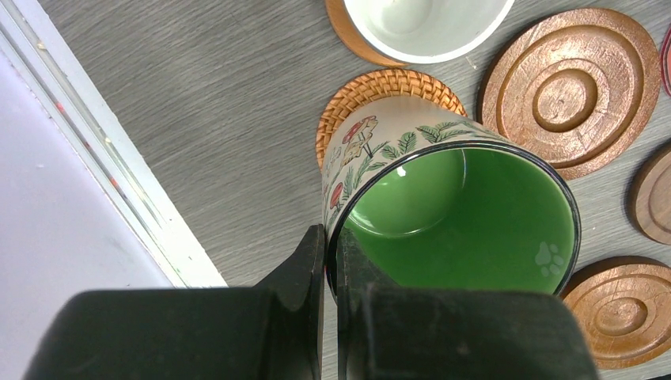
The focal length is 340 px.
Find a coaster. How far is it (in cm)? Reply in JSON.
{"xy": [569, 93], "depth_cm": 22.2}
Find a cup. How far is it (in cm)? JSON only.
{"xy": [460, 20], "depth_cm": 15.2}
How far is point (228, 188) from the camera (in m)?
0.264
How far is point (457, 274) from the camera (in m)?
0.177
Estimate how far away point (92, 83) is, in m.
0.245
